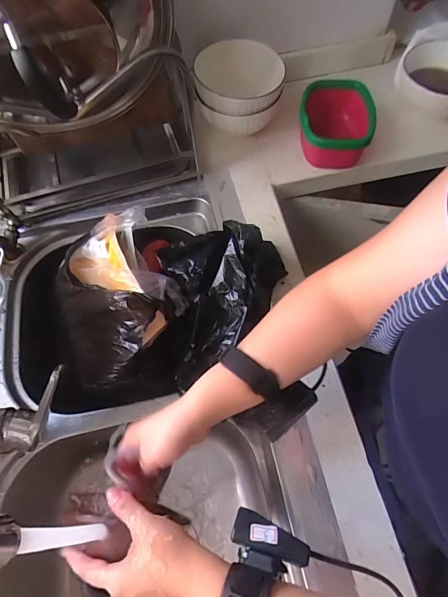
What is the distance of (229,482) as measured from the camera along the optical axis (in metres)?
0.635

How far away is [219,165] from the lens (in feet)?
2.173

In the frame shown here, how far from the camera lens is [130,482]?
0.372m

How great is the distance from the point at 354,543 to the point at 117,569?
0.265 metres

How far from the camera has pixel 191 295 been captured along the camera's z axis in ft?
1.621

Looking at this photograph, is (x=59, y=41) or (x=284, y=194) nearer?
(x=59, y=41)

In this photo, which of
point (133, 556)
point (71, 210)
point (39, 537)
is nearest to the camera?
point (39, 537)

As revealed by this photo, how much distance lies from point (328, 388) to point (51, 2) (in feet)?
1.910

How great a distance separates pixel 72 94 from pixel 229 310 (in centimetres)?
34.3

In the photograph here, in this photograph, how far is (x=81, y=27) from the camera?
45.7 centimetres

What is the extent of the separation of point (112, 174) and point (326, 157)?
354 mm

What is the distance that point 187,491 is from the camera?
2.053ft

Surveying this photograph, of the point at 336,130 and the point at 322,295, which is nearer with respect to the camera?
the point at 322,295

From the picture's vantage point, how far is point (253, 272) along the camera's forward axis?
456 millimetres

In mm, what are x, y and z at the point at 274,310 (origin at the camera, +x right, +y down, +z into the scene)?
(53, 13, 385)

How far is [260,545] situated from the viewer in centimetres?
32.0

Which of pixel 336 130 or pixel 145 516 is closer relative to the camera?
pixel 145 516

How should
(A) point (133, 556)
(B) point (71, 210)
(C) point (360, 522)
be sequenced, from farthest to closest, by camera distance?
(B) point (71, 210) → (C) point (360, 522) → (A) point (133, 556)

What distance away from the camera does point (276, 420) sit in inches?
14.96

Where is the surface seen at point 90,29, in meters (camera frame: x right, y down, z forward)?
(-0.167, -0.336, 0.455)

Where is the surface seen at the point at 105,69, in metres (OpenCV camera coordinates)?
(-0.173, -0.336, 0.534)

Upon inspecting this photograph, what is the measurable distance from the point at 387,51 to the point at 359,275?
66.8 cm

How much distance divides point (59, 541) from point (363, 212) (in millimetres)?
644
